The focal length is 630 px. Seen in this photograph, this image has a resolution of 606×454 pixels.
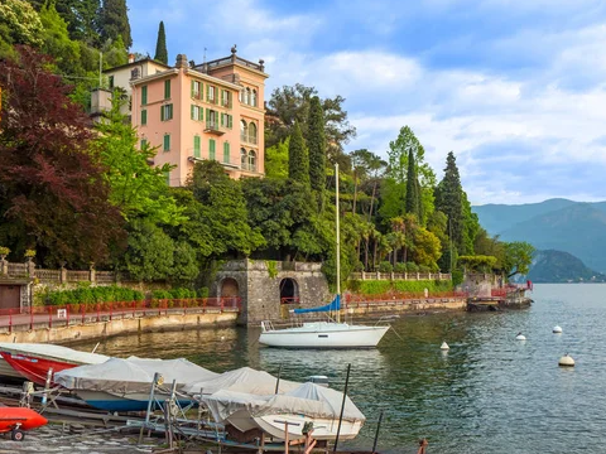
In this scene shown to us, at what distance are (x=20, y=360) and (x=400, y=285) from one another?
2318 inches

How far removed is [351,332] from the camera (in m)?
37.2

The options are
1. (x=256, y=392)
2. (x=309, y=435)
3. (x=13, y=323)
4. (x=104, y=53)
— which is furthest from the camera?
(x=104, y=53)

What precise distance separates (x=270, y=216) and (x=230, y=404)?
43623 mm

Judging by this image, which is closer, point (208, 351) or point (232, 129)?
point (208, 351)

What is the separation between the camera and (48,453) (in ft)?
39.9

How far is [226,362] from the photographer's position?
30.7m

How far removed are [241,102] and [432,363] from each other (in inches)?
1731

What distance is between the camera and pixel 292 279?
56.7m

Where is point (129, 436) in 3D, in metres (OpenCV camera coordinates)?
(-3.99, 4.83, 14.41)

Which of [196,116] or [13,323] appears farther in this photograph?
[196,116]

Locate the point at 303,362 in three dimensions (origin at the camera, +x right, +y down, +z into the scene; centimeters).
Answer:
(3, 700, 3225)

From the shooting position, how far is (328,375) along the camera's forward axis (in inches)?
1106

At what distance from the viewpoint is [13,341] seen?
97.7ft

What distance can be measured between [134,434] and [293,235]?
42.3 m

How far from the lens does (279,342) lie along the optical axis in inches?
1474

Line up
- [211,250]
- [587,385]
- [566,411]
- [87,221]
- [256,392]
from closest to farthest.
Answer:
[256,392] → [566,411] → [587,385] → [87,221] → [211,250]

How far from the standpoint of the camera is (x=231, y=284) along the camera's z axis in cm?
5287

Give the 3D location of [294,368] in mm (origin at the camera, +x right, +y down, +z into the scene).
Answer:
(-394, 6831, 30075)

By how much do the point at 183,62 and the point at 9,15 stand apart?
61.7 feet

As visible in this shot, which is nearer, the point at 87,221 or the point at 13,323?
the point at 13,323

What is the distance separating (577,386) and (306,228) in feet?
110

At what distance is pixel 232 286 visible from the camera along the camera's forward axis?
173 ft
